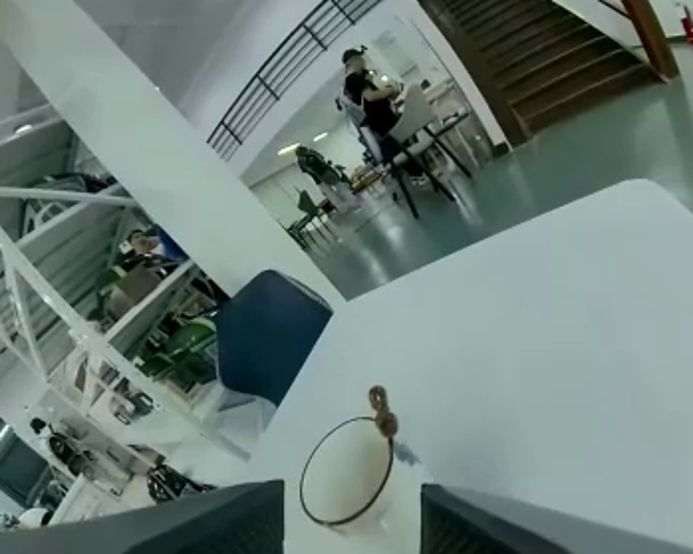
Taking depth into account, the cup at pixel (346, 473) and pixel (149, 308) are 110.7 cm apart.
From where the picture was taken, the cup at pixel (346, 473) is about 17.6 cm away.
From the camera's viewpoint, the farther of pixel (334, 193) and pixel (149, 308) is pixel (334, 193).
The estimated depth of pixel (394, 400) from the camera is 32.1 cm.
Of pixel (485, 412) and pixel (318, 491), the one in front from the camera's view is pixel (318, 491).
